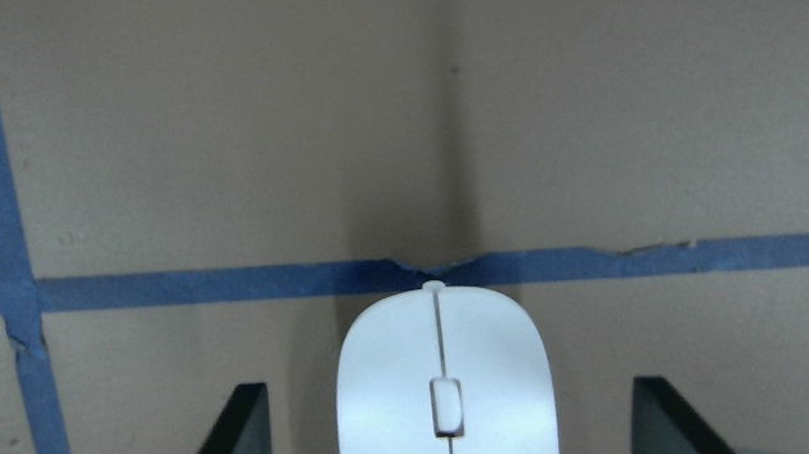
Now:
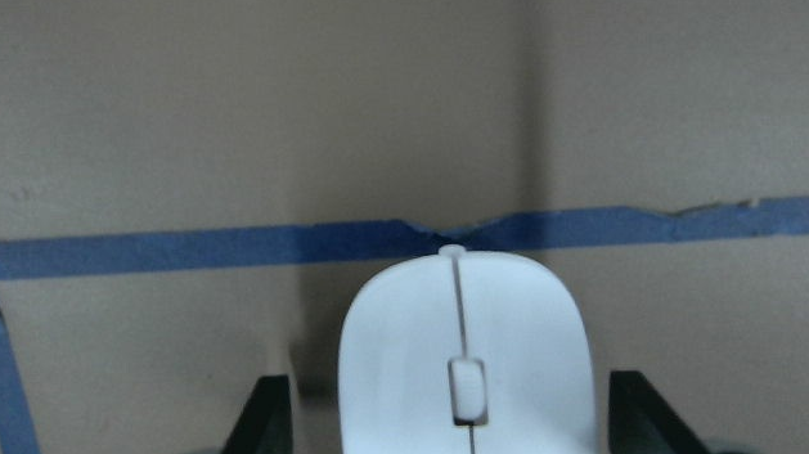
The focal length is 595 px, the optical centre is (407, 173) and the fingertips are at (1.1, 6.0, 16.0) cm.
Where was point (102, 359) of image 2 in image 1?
[130, 381]
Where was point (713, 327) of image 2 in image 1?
[663, 352]
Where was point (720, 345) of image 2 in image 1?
[670, 367]
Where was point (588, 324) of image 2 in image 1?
[550, 349]
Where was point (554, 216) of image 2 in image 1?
[521, 256]
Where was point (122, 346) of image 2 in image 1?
[149, 370]
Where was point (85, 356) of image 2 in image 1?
[116, 379]
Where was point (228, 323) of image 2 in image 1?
[240, 349]
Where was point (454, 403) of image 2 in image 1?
[435, 418]
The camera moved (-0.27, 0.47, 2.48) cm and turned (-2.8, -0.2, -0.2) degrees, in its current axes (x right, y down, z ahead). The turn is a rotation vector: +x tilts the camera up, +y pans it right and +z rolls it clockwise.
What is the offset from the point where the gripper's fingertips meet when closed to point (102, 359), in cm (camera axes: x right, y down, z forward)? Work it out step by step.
In image 1: (130, 381)
Lens distortion: small
Corrected for the turn = (130, 381) rotated by (2.8, 0.2, 0.2) degrees = (136, 348)
Disparity in x = 136 - 102 = 34 px
Pixels from centre = 136 - 407 = -271 px
Depth = (focal length · move right - pixels from centre · move ahead) / disparity = (595 · (-0.27) - (-271) · 2.48) / 34 = (-160.65 - (-672.08)) / 34 = 511.43 / 34 = 15.0 cm
Right of the camera = (x - centre x) · depth / focal length = (102 - 407) · 15.0 / 595 = -7.7 cm
Down from the camera = (y - centre y) · depth / focal length = (359 - 173) · 15.0 / 595 = 4.7 cm
Offset = (right, down, depth) - fingertips = (-7.7, 4.7, 15.0) - (1.1, 6.0, 16.0) = (-8.8, -1.3, -1.0) cm
Would the fingertips close on that exact spot? no
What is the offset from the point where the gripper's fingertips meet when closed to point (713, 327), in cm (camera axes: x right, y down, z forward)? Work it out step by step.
In image 1: (663, 352)
Lens distortion: small
Corrected for the turn = (663, 352) rotated by (2.8, 0.2, 0.2) degrees = (661, 322)
Disparity in x = 661 - 713 = -52 px
Pixels from centre = 661 - 407 = 254 px
Depth = (focal length · move right - pixels from centre · move ahead) / disparity = (595 · (-0.27) - 254 · 2.48) / (-52) = (-160.65 - 629.92) / (-52) = -790.57 / (-52) = 15.2 cm
Right of the camera = (x - centre x) · depth / focal length = (713 - 407) · 15.2 / 595 = 7.8 cm
Down from the camera = (y - centre y) · depth / focal length = (327 - 173) · 15.2 / 595 = 3.9 cm
Offset = (right, down, depth) - fingertips = (7.8, 3.9, 15.2) - (1.1, 6.0, 16.0) = (6.7, -2.1, -0.8) cm
Would the fingertips close on that exact spot? no
